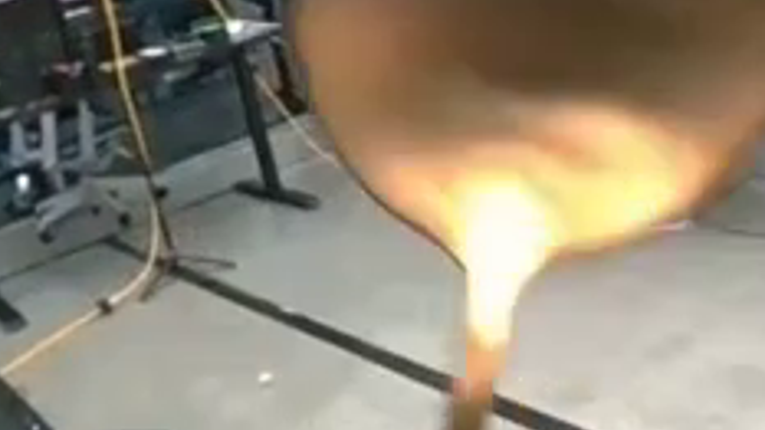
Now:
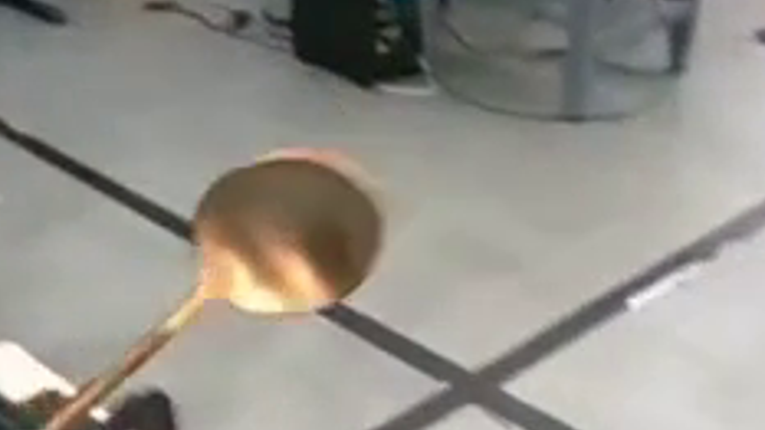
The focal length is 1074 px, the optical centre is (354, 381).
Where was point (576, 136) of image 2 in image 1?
out of view
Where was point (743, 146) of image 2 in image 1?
out of view
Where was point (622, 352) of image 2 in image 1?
out of view
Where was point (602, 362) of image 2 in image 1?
out of view
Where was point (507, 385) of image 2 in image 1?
out of view
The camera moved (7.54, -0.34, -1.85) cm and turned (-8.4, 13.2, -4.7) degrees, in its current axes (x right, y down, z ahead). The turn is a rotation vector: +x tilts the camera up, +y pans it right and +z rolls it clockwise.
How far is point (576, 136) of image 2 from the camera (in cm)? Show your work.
Same point in image 1: out of view, so can't triangulate
Depth by eye ≈ 319.5 cm
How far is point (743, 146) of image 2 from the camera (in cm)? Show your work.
Same point in image 1: out of view, so can't triangulate
Depth by eye ≈ 308.3 cm
